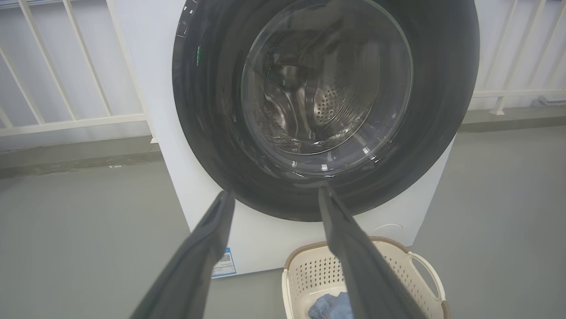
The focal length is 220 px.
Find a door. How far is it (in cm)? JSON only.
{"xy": [207, 110], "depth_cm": 32.4}
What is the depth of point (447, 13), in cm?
28.9
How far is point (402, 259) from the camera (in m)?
0.467
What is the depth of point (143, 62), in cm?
29.9
